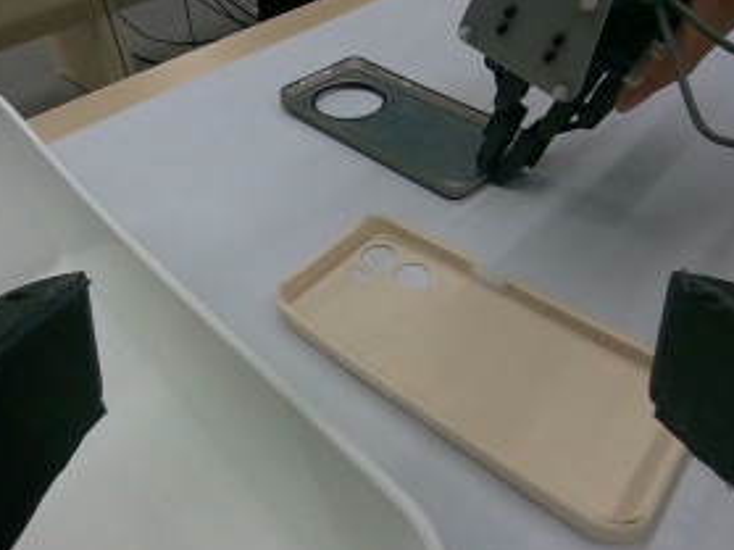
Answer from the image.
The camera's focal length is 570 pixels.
[request] Length of the beige case at (516,375) (longest side) in m? Round it.
[reply] 0.17 metres.
